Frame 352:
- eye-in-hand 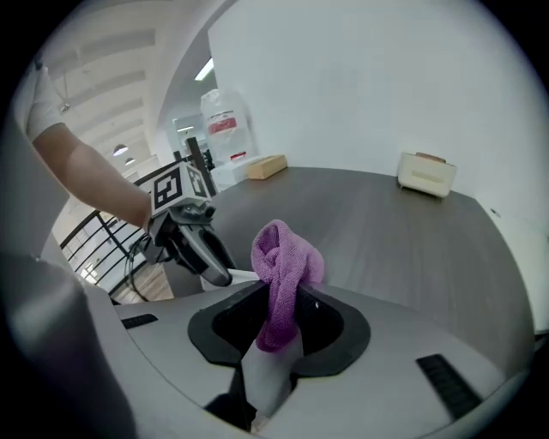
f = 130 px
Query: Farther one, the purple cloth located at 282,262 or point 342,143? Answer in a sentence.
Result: Comparing point 342,143 and the purple cloth located at 282,262, the more distant object is point 342,143.
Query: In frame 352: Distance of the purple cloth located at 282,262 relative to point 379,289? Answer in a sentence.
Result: The 3D distance between point 379,289 and the purple cloth located at 282,262 comes to 17.6 centimetres.
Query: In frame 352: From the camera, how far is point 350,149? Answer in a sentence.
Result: Along the camera's viewing axis, point 350,149 is 52.9 centimetres out.
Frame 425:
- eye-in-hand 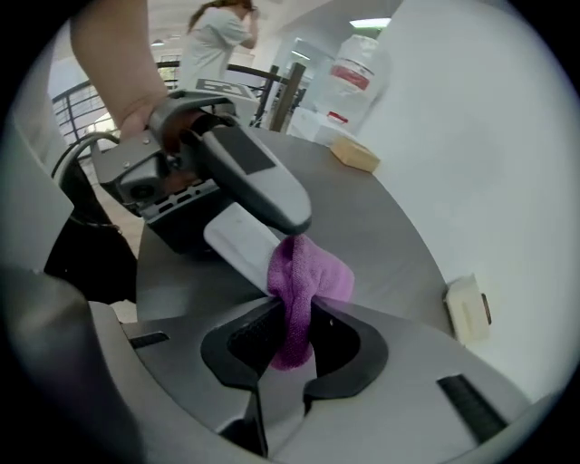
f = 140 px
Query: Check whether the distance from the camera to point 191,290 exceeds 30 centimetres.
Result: no
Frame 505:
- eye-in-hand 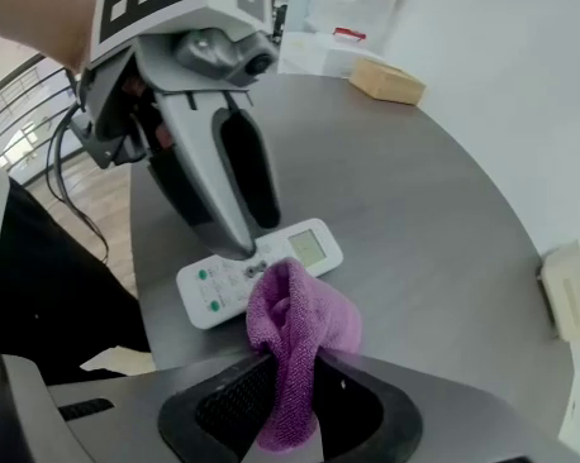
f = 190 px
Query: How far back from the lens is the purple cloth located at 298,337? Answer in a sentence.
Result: The z-distance from the camera to the purple cloth located at 298,337 is 8.8 centimetres.
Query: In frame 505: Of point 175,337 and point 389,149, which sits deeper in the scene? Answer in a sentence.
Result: Of point 175,337 and point 389,149, the one sitting further away is point 389,149.
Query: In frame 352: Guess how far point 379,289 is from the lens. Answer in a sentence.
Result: Point 379,289 sits 15.2 centimetres from the camera.
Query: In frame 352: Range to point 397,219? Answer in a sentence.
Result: The camera sees point 397,219 at a depth of 25.6 centimetres.
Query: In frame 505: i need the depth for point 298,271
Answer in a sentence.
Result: The distance from the camera to point 298,271 comes out to 11.2 centimetres.
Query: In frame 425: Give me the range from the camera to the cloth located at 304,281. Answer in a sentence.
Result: Relative to the camera, the cloth located at 304,281 sits at a depth of 9.5 centimetres.
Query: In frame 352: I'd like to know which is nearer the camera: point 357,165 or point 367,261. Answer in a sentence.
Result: Between point 357,165 and point 367,261, the lens is nearest to point 367,261.
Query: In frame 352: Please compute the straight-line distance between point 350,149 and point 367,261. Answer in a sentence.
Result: A string stretched from point 350,149 to point 367,261 would measure 55.8 centimetres.
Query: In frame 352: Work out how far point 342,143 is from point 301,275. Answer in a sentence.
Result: Going straight from point 342,143 to point 301,275 covers 66.7 centimetres.
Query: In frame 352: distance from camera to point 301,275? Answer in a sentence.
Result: Relative to the camera, point 301,275 sits at a depth of 9.6 centimetres.
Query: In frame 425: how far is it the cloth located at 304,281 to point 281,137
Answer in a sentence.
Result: The Euclidean distance from the cloth located at 304,281 to point 281,137 measures 52.8 centimetres.
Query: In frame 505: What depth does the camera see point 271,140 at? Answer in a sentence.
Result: The distance between the lens and point 271,140 is 26.6 centimetres.
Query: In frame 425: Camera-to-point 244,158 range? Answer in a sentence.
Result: The photo places point 244,158 at a depth of 6.9 centimetres.
